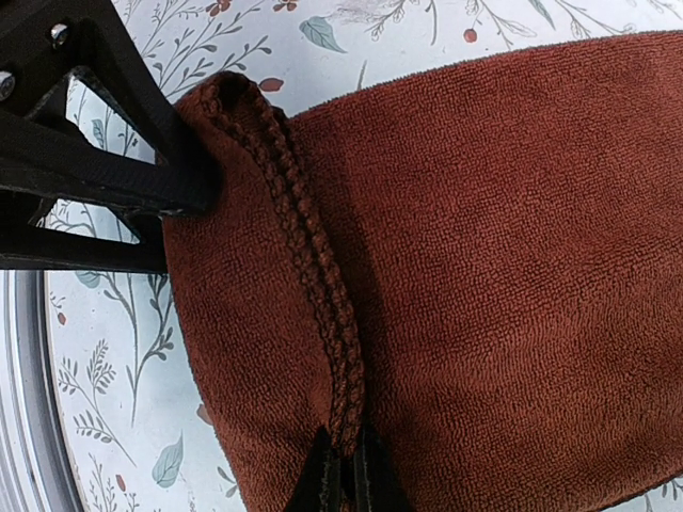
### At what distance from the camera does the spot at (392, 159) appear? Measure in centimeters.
I'd estimate 10.5 centimeters.

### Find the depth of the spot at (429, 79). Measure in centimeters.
10.7 centimeters from the camera.

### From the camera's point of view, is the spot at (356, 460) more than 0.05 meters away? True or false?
true

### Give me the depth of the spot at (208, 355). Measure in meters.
I'd say 0.100 meters.

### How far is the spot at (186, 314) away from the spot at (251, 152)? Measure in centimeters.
About 5.3 centimeters.

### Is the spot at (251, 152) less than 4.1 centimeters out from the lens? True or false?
false

